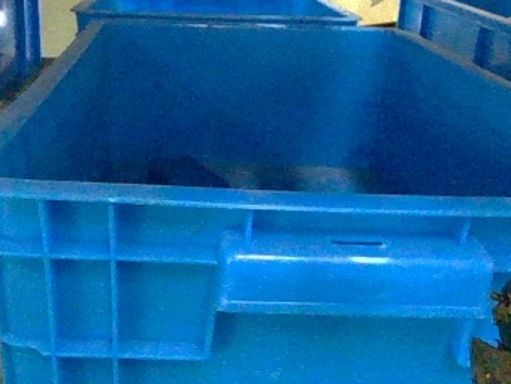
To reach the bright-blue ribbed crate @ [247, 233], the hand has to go right.
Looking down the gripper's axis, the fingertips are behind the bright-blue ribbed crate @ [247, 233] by 11.2 cm.
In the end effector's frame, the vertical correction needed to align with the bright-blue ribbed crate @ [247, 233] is 7.0 cm down.
